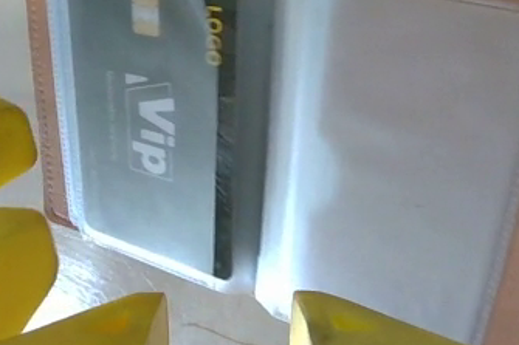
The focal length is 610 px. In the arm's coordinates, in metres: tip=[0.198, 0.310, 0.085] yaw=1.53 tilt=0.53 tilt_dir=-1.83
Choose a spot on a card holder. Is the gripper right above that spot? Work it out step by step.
Card holder: at (422, 152)
Going straight down, the gripper lands at: (363, 163)
Gap right in the image: about 0.013 m
Gap up in the image: about 0.005 m
Image right, in the arm's axes = (cos(yaw), sin(yaw)) = (cos(1.53), sin(1.53)) = (0.041, 0.999)
Image up, in the arm's axes = (-sin(yaw), cos(yaw)) = (-0.999, 0.041)
Move = gap right * image right + gap up * image up = 0.013 * (0.041, 0.999) + 0.005 * (-0.999, 0.041) = (-0.004, 0.013) m
New position = tip + move = (0.198, 0.310) + (-0.004, 0.013) = (0.194, 0.323) m
Distance to move = sqrt((-0.004)^2 + 0.013^2) = 0.014 m
Lined up (within 0.02 m)? 0.014 < 0.02, so yes
